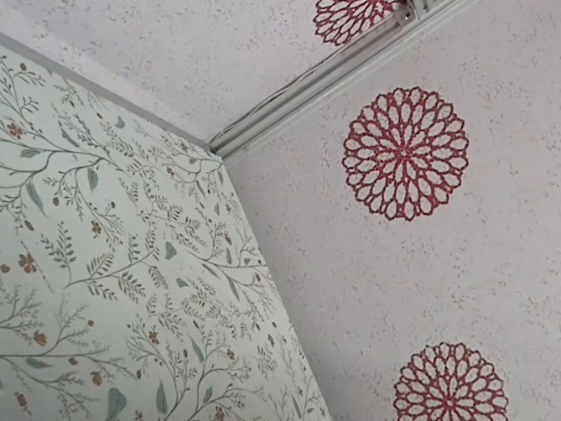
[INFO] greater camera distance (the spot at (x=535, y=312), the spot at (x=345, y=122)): The spot at (x=345, y=122).
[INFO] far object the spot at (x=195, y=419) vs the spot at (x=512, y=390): The spot at (x=512, y=390).
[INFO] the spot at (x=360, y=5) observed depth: 86cm.
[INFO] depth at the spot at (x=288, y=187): 97cm.
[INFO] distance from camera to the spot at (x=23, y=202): 49cm.
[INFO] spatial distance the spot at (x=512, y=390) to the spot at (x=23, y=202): 69cm.
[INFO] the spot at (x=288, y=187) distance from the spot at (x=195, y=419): 49cm.
